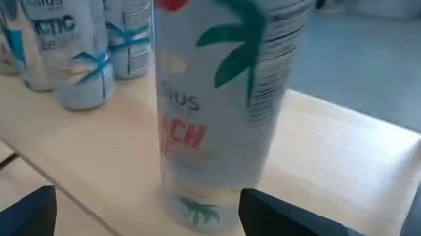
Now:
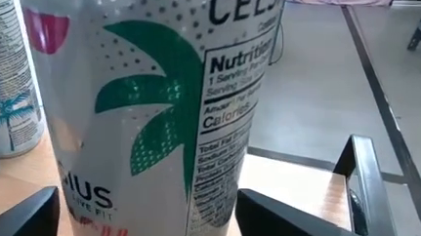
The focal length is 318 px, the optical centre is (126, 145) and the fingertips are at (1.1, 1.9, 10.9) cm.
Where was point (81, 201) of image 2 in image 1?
[176, 107]
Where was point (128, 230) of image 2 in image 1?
[206, 127]
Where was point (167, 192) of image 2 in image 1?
[235, 101]
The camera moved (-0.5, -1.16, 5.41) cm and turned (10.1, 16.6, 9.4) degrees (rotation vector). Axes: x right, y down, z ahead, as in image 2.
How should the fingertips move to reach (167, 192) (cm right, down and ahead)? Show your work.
In image 1: (235, 101)
Lens distortion: small
Without the rotation = (235, 101) rotated by (-10.1, -16.6, -9.4) degrees = (135, 149)
Parallax in y = 149 - 192 = -43 px
Pixels from centre = 149 - 145 = 4 px
Depth = (focal length * move down - pixels from centre * move ahead) / parallax = (318 * (-1.16) - 4 * 5.41) / (-43) = (-368.88 - 21.64) / (-43) = -390.52 / (-43) = 9.1 cm
Right of the camera = (x - centre x) * depth / focal length = (167 - 126) * 9.1 / 318 = 1.2 cm
Down from the camera = (y - centre y) * depth / focal length = (192 - 145) * 9.1 / 318 = 1.3 cm
Offset = (right, down, depth) - fingertips = (1.2, 1.3, 9.1) - (1.1, 1.9, 10.9) = (0.1, -0.6, -1.8) cm
Between the fingers? maybe
